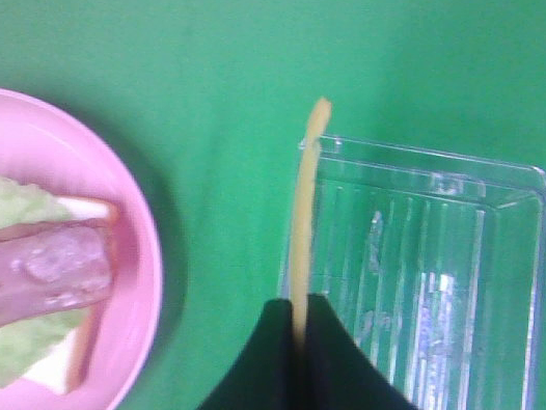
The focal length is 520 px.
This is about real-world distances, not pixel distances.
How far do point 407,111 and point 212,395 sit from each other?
276 mm

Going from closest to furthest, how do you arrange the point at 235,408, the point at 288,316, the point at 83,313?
the point at 235,408 < the point at 288,316 < the point at 83,313

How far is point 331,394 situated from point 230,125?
0.26 meters

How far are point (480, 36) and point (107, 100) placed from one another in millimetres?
237

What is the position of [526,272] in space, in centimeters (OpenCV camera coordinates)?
(15.5, 4.1, 31.7)

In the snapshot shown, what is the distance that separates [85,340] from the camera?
298mm

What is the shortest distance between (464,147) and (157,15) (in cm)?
20.9

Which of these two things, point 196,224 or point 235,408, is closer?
point 235,408

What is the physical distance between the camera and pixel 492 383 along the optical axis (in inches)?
12.24

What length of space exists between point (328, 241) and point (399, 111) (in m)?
0.09

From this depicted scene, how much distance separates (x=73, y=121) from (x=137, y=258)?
0.08m

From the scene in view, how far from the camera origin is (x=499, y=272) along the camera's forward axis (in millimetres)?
316

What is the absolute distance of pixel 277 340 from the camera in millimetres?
95

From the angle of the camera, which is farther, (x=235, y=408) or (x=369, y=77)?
(x=369, y=77)

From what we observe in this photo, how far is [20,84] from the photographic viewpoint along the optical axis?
32.3 centimetres

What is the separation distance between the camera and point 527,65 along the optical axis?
32.7 cm

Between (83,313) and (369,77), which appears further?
(369,77)

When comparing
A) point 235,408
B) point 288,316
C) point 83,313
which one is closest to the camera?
point 235,408

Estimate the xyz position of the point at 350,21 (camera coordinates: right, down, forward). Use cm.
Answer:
(4.9, -11.6, 32.8)

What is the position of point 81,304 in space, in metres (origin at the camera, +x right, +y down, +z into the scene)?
(-0.103, 0.053, 0.284)

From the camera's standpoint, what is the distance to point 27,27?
0.33 metres

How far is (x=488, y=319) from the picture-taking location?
0.31m

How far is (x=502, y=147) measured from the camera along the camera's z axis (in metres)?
0.32
